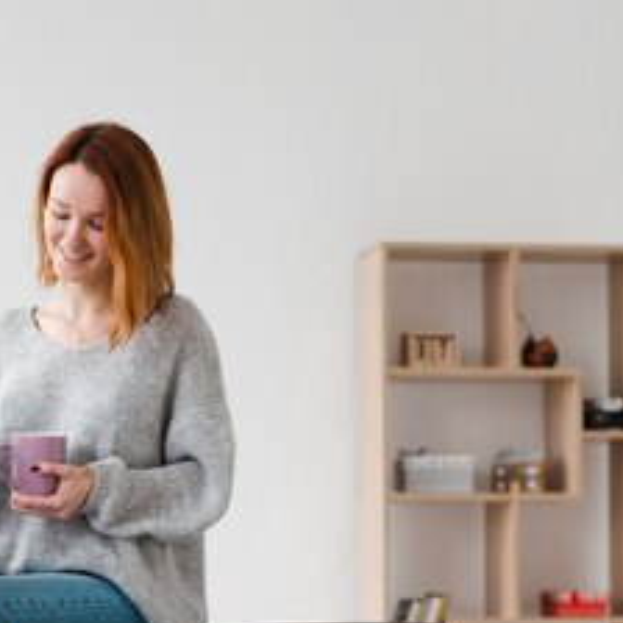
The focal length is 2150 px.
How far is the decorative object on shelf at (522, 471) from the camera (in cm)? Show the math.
Opposite edges: (490, 472), (547, 472)
Actual span ≈ 16.4 cm
Apparent span = 547 - 490 = 57 px
Depth = focal length × actual span / apparent span = 2150 × 16.4 / 57 = 618.6 cm
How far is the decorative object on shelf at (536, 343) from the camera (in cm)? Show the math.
Opposite edges: (520, 309), (523, 367)
Actual span ≈ 16.6 cm
Apparent span = √((523 - 520)² + (367 - 309)²) = 58 px
Depth = focal length × actual span / apparent span = 2150 × 16.6 / 58 = 615.3 cm
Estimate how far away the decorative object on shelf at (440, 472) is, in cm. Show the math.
Opposite edges: (394, 471), (476, 474)
Actual span ≈ 23.6 cm
Apparent span = √((476 - 394)² + (474 - 471)²) = 82 px
Depth = focal length × actual span / apparent span = 2150 × 23.6 / 82 = 618.8 cm
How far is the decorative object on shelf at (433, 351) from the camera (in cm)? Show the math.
Opposite edges: (398, 350), (460, 352)
Actual span ≈ 17.6 cm
Apparent span = √((460 - 398)² + (352 - 350)²) = 62 px
Depth = focal length × actual span / apparent span = 2150 × 17.6 / 62 = 610.3 cm
